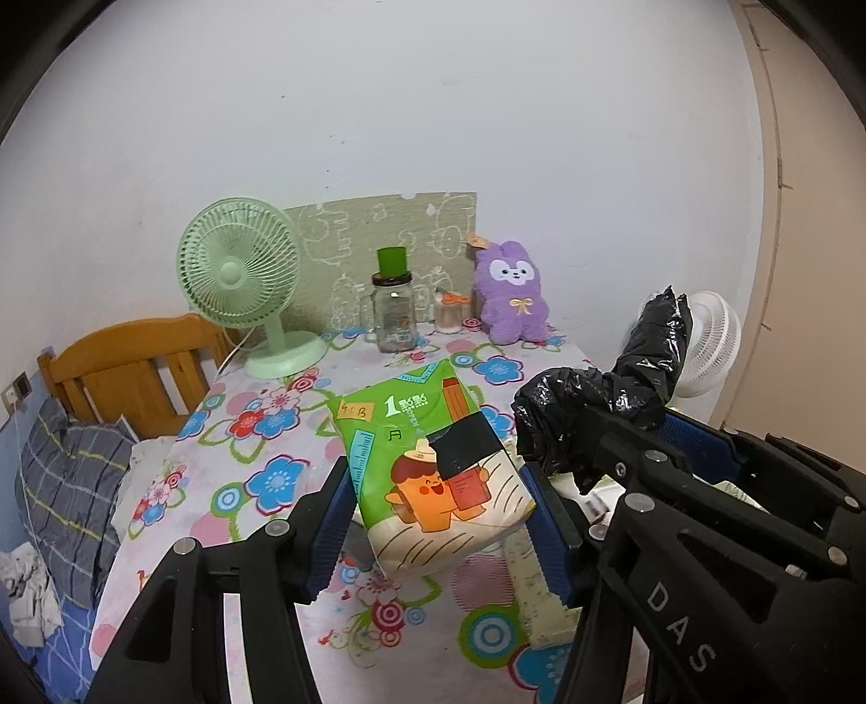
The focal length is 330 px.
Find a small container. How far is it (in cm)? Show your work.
Location: (395, 328)
Endpoints: (383, 248), (393, 352)
Apparent span = sqrt((393 - 383)^2 + (352 - 248)^2) = 104 px
True span: about 18.7 cm
Depth = focal length * true span / apparent span = 330 * 18.7 / 104 = 59.3 cm
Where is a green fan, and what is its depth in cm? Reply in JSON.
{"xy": [238, 262], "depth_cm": 39.9}
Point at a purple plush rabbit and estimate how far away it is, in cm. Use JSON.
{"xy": [515, 311], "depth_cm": 59.7}
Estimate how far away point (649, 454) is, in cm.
7.8
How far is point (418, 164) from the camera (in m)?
0.562
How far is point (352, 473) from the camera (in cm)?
10.2
